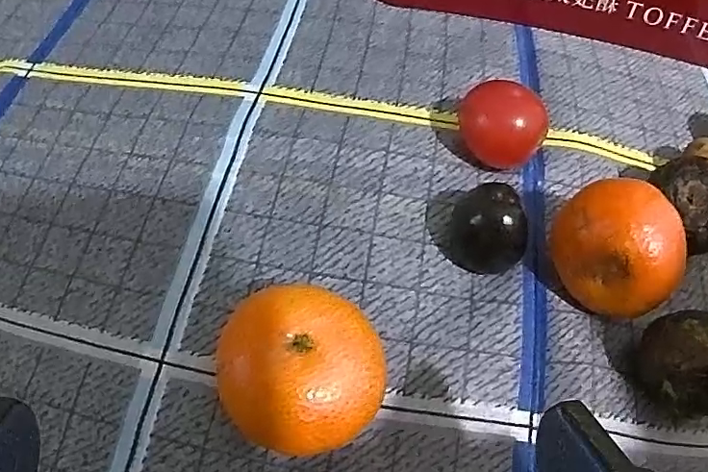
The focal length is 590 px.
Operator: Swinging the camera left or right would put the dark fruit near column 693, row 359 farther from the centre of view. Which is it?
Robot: left
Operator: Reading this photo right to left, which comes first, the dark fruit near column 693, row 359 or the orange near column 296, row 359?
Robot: the dark fruit
